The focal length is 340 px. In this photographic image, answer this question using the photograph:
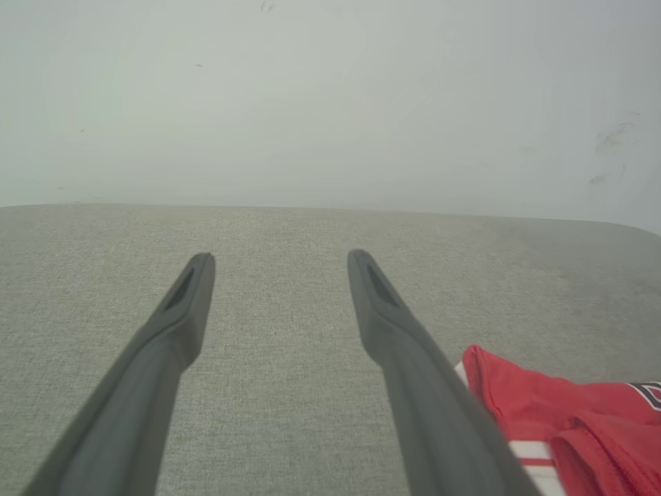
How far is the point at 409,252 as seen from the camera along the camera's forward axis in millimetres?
391

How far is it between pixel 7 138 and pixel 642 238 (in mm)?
1082

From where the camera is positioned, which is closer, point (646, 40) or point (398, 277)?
point (398, 277)

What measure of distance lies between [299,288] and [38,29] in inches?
22.92

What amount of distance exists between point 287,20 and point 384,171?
322mm

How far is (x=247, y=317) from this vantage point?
26.9cm

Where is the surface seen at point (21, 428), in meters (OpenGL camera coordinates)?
(-0.176, -0.104, -0.172)

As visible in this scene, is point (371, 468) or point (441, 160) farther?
point (441, 160)

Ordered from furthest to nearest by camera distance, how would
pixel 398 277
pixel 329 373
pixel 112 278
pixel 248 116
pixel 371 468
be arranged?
pixel 248 116 > pixel 398 277 > pixel 112 278 > pixel 329 373 > pixel 371 468

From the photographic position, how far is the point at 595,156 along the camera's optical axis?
755 mm

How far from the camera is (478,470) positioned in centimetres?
5.2

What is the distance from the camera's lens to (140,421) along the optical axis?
5.9 cm

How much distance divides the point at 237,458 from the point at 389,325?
0.16 meters

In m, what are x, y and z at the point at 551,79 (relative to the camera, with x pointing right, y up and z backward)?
(0.411, 0.315, -0.641)

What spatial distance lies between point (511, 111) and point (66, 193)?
2.887 ft

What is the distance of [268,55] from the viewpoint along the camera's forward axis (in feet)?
1.75

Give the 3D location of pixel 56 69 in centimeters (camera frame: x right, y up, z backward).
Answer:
(-44.5, 29.1, -48.5)

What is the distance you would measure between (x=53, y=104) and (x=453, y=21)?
0.69 meters

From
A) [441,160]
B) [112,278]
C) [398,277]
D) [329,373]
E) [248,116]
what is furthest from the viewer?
[441,160]

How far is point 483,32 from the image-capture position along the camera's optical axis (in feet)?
1.88

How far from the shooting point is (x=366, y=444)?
0.669 ft

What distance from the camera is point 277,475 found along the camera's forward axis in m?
0.18

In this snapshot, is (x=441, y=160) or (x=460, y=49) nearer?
(x=460, y=49)
